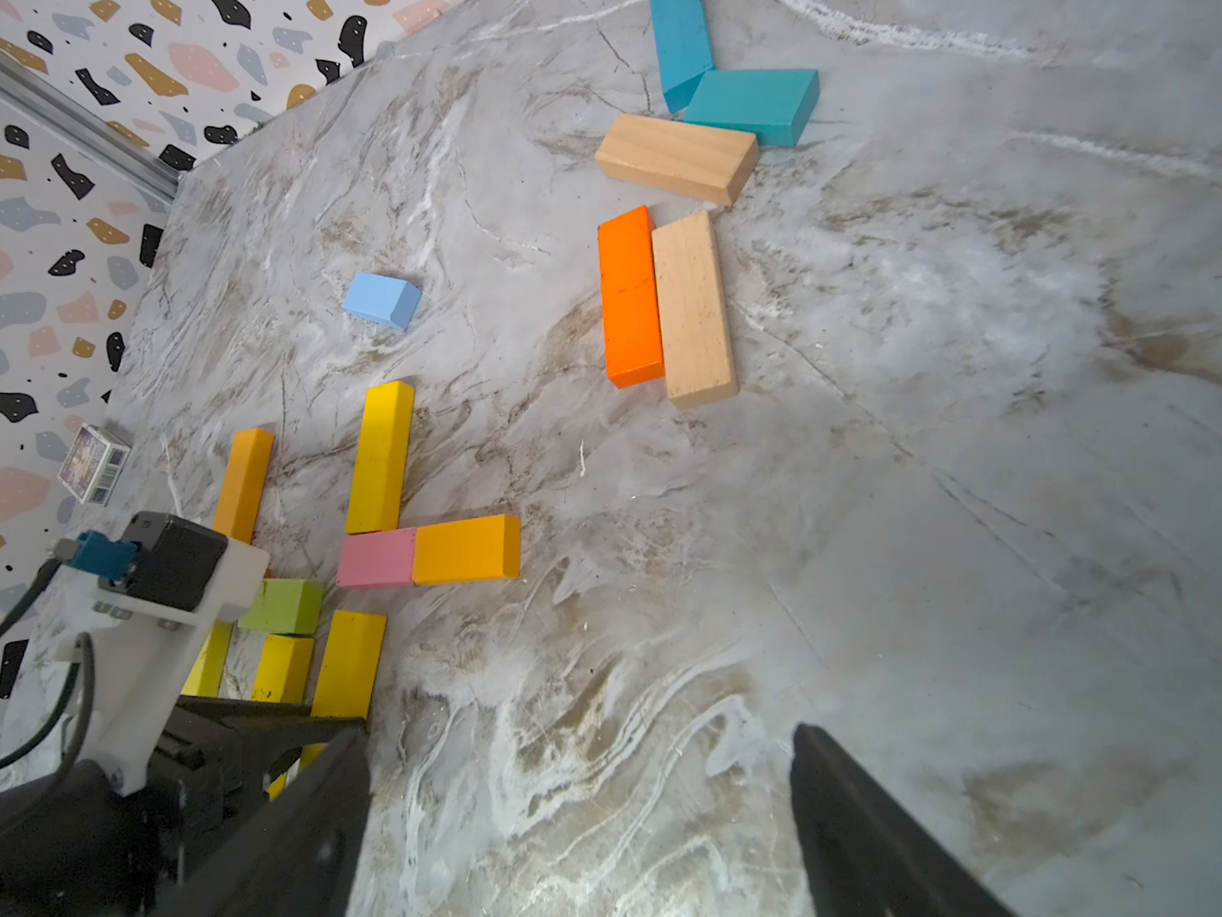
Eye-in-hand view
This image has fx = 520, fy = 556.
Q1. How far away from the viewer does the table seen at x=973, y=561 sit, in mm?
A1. 180 mm from the camera.

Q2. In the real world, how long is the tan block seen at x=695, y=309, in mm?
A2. Probably 91 mm.

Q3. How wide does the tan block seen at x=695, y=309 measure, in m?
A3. About 0.030 m, judging by the image.

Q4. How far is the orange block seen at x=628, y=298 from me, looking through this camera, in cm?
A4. 26.3 cm, roughly.

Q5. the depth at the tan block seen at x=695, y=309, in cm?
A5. The depth is 24.2 cm.

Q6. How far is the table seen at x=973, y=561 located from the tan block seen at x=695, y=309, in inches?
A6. Approximately 5.6 in.

